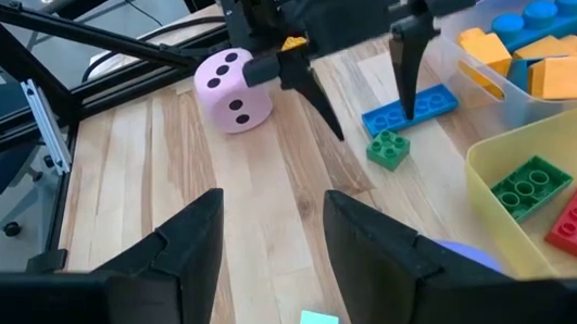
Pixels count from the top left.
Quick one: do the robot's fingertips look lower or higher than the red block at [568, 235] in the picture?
higher
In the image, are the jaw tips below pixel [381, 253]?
no
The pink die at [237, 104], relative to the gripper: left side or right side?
left
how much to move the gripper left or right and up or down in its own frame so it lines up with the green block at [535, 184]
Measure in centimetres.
23.8cm to the right; 8.2cm down
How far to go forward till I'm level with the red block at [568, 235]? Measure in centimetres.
13.4cm
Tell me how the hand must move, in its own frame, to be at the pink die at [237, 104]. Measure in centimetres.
1.8cm to the left; 5.2cm down; 32.4cm forward
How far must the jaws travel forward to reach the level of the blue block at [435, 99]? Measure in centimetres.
28.8cm
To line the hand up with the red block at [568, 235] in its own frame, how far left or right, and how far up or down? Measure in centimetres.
24.1cm to the right; 10.6cm down
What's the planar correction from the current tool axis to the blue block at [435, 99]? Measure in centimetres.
20.2cm to the right; 3.6cm down
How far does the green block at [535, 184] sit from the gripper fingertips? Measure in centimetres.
30.5cm
